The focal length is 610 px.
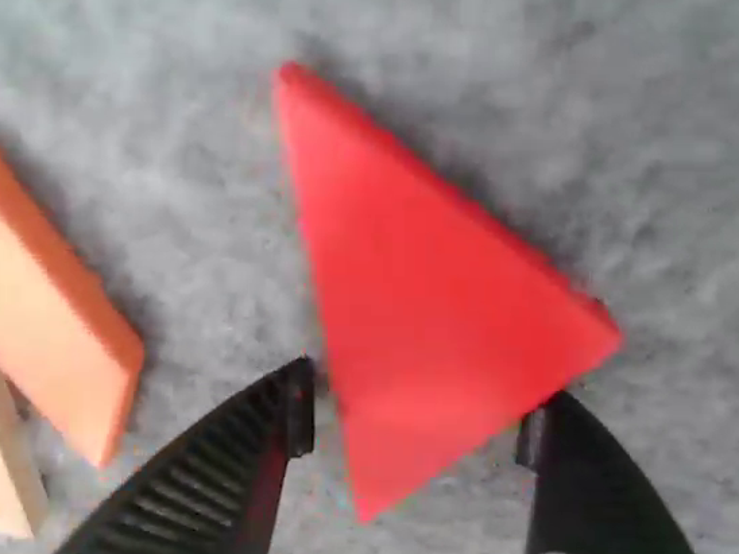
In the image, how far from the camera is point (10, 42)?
3.45 inches

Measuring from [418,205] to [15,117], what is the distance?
65mm

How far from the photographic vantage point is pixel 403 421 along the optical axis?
114mm

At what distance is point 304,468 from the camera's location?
0.462 feet

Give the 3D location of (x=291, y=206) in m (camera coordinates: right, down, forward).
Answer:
(-0.013, -0.011, 0.099)

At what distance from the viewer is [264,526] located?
98 millimetres

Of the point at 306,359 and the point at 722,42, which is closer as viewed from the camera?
the point at 722,42

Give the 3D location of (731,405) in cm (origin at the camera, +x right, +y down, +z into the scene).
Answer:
(6.5, 2.3, 11.3)

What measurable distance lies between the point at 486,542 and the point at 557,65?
0.114 m

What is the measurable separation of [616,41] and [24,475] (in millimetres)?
154

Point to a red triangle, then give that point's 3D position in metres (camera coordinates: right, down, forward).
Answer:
(432, 298), at (0.010, 0.003, 0.096)

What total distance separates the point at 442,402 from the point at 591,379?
2.8 centimetres

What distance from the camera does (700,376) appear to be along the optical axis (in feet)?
0.361

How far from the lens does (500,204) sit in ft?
0.307

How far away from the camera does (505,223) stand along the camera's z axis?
0.313 feet

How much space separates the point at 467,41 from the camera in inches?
3.18

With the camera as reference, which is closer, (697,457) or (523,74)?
(523,74)

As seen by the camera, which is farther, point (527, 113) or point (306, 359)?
point (306, 359)
